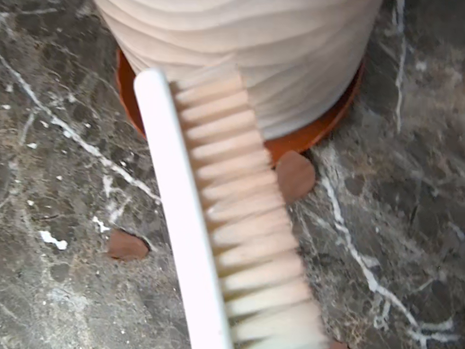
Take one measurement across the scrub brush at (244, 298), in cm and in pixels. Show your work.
True size ≈ 3.0 cm
Edge pixels: (184, 307), (310, 289)
Size in pixels = √((310 - 184)² + (307 - 289)²) = 127 px
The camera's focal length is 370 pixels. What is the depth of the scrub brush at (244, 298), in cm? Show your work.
Depth = focal length × true size / size in pixels = 370 × 3.0 / 127 = 8.7 cm
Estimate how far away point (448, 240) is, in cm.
28.1
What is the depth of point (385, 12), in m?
0.336
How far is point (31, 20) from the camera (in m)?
0.394
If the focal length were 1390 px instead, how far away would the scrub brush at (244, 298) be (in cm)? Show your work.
Depth = focal length × true size / size in pixels = 1390 × 3.0 / 127 = 32.8 cm
